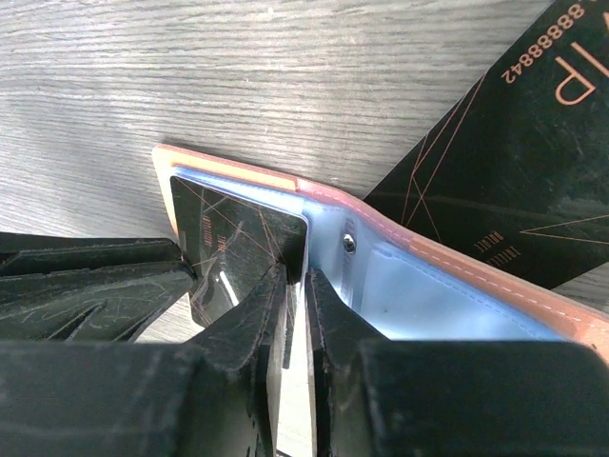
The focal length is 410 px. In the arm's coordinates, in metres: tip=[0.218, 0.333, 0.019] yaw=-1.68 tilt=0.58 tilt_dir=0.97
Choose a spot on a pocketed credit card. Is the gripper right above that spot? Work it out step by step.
Pocketed credit card: at (551, 175)
Going straight down, the gripper lands at: (294, 276)
Error right in the image ≈ 0.065 m
Error up in the image ≈ 0.055 m
Image right, in the arm's axes = (cos(yaw), sin(yaw)) = (cos(-1.68), sin(-1.68)) = (-0.109, -0.994)
Image up, in the arm's axes = (-sin(yaw), cos(yaw)) = (0.994, -0.109)
Move = error right * image right + error up * image up = 0.065 * (-0.109, -0.994) + 0.055 * (0.994, -0.109) = (0.048, -0.071) m
Goal = tip + move = (0.218, 0.333) + (0.048, -0.071) = (0.266, 0.262) m
Length of the move = sqrt(0.048^2 + (-0.071)^2) = 0.086 m
Lined up (within 0.02 m)? 0.086 >= 0.02, so no
